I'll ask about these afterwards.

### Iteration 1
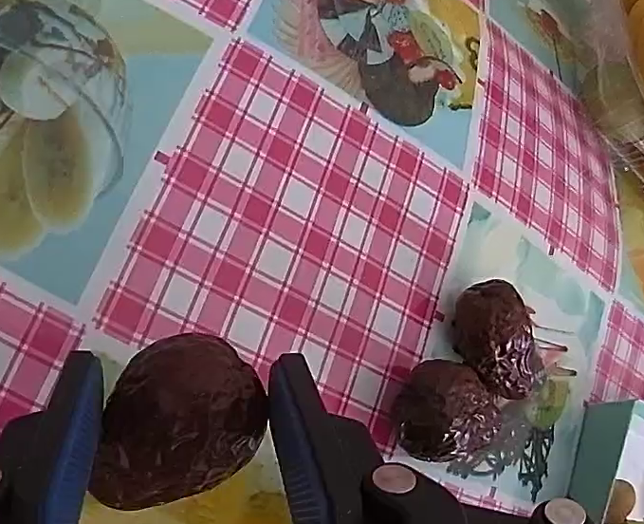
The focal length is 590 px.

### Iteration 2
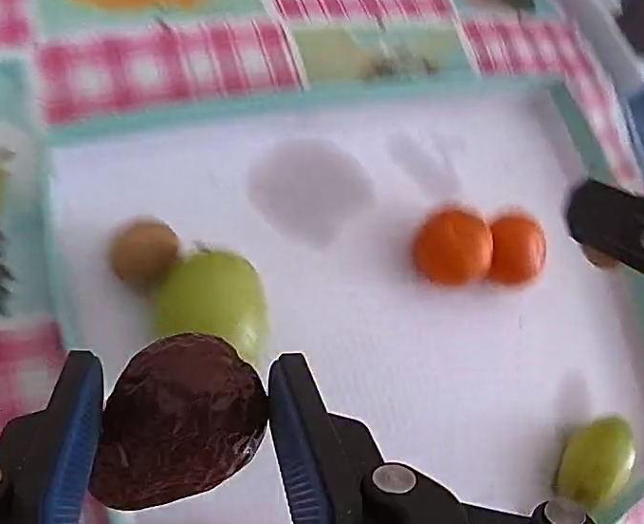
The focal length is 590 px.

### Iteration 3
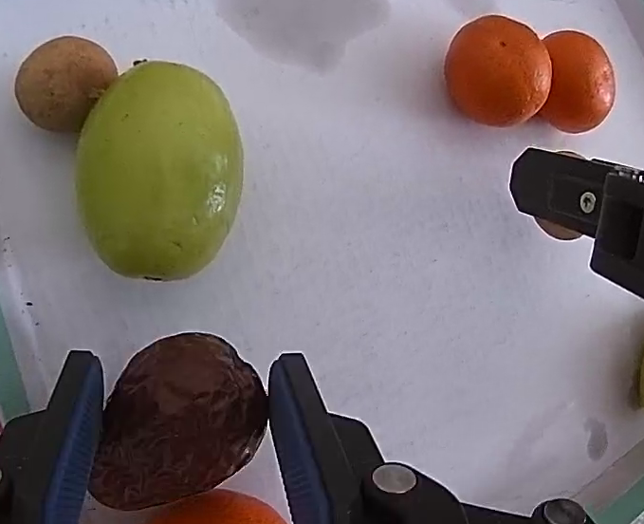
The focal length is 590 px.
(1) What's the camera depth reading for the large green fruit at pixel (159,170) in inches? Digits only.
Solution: 4.5
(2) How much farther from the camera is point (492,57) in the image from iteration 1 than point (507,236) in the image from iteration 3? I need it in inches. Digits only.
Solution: 4.2
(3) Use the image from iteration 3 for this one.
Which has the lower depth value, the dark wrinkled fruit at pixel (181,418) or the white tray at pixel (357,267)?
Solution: dark wrinkled fruit
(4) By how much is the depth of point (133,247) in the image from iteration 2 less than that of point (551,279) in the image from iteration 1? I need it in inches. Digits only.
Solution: 3.3
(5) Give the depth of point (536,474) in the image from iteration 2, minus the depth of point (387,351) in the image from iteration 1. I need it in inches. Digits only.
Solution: 1.5
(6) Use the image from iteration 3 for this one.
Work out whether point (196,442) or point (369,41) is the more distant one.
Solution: point (369,41)
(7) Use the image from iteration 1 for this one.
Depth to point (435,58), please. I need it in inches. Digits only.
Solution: 10.4
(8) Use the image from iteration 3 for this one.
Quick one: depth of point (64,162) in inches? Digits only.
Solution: 5.5
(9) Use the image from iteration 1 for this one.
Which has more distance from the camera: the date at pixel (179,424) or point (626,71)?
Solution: point (626,71)
